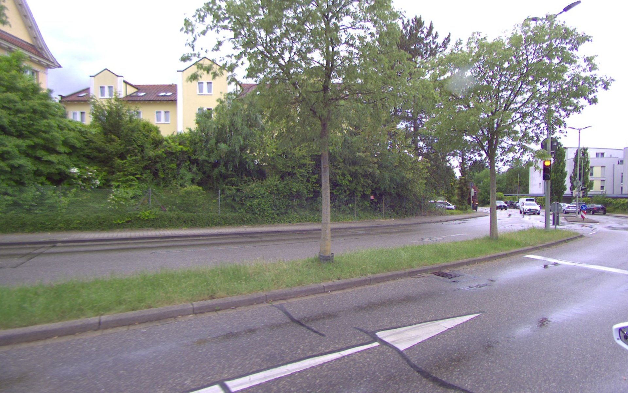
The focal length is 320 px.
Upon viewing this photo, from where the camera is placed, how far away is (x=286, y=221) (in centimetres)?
1744

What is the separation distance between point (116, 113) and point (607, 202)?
63.6 m

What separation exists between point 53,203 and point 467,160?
90.8 ft

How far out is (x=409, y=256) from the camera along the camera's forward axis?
716cm

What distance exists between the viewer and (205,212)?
49.4 feet

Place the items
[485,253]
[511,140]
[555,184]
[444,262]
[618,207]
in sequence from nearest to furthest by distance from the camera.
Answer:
[444,262] < [485,253] < [511,140] < [618,207] < [555,184]

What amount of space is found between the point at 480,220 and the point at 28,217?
2384 cm

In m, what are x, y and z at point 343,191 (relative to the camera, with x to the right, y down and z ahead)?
(1.73, -0.43, 20.61)

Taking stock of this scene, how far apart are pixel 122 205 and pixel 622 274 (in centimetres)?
1592

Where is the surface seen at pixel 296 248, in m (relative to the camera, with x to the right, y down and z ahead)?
(-0.56, 1.36, 9.26)

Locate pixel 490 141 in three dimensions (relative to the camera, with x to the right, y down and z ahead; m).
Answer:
(5.67, -1.80, 10.50)

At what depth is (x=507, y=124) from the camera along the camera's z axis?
9.81 m

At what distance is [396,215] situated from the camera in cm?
2406

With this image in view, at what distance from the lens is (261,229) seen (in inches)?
565

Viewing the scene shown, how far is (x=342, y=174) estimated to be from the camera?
68.2 feet

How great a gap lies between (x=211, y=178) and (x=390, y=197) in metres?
13.4

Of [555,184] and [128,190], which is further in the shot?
[555,184]

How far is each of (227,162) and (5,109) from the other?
843cm

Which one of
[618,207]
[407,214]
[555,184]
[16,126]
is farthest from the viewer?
[555,184]

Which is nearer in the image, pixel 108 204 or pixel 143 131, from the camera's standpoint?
pixel 108 204

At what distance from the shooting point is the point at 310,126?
281 inches

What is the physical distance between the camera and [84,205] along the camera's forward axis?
1333 centimetres
